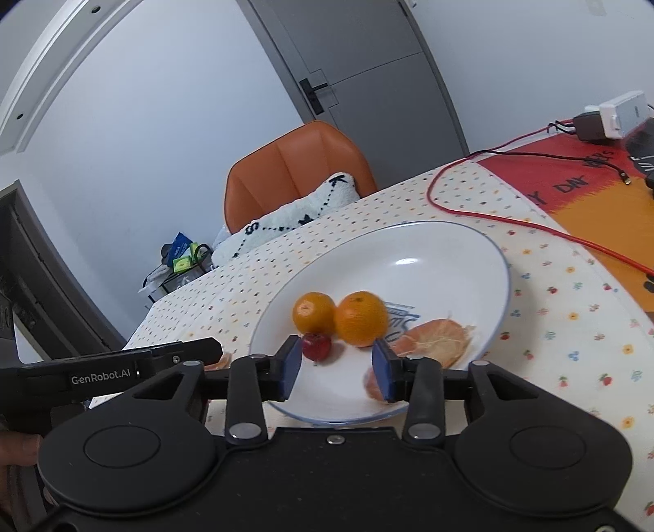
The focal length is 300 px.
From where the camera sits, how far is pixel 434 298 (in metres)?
0.236

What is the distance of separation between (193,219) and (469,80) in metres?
1.947

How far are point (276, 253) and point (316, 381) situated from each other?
31.8 cm

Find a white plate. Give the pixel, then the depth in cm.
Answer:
(442, 254), 25.5 cm

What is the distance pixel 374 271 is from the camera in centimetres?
29.6

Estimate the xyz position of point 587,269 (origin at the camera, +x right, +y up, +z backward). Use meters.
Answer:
(0.195, 0.001, -0.176)

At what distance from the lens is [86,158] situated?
66.24 inches

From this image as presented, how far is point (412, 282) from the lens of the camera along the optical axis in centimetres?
26.4

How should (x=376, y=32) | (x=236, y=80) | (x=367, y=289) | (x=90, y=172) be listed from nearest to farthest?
(x=367, y=289) < (x=376, y=32) < (x=236, y=80) < (x=90, y=172)

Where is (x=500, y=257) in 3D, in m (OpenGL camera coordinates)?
(0.114, 0.009, -0.189)

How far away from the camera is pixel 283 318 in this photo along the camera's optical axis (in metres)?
0.275

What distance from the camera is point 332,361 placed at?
23.6 centimetres

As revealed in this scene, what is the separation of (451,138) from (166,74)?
1911mm

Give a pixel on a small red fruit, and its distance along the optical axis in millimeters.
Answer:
(316, 346), 231 millimeters

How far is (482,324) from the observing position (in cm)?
17.1

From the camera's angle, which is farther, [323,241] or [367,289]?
[323,241]

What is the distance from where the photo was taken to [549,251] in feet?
0.706

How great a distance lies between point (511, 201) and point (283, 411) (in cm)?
31.3

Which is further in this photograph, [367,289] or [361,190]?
[361,190]
